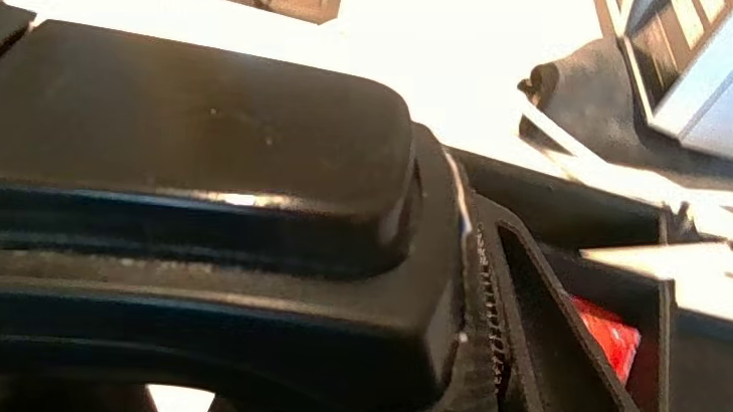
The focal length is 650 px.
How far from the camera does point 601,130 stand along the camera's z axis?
471 millimetres

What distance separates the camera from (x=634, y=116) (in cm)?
48.6

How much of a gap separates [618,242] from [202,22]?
346 millimetres

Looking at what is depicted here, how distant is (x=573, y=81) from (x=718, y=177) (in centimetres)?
12.9

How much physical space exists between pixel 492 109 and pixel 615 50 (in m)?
0.117

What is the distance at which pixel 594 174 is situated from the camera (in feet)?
1.429

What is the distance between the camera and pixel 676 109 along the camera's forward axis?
1.494 ft

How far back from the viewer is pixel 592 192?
313mm

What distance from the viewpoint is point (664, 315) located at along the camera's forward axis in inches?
11.65

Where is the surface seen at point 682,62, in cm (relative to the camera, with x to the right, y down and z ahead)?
(21.0, -9.5, 44.2)

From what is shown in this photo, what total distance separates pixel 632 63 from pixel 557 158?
0.121 meters

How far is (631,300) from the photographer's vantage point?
30.5 centimetres

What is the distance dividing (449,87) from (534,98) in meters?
0.065

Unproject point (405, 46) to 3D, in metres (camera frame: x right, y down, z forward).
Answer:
(0.031, -0.125, 0.523)

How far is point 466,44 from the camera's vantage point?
544 mm

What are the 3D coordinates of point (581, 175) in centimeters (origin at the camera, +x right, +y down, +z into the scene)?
(14.2, -2.0, 43.3)

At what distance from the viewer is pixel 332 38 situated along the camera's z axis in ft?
1.684
